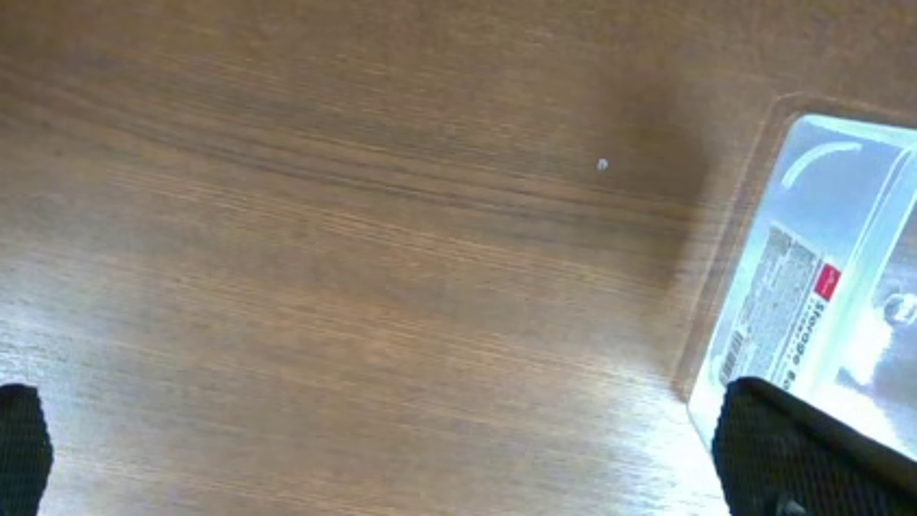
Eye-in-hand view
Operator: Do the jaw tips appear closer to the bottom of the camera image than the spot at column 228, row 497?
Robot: No.
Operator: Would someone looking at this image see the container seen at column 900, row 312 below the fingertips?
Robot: No.
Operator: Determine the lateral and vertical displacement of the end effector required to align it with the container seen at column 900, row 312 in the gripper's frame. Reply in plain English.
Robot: The gripper should go 25.3 centimeters to the right and 14.3 centimeters down.
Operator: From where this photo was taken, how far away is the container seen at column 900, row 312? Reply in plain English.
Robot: Approximately 34.5 centimeters.
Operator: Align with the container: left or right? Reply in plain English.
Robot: Hmm, right.
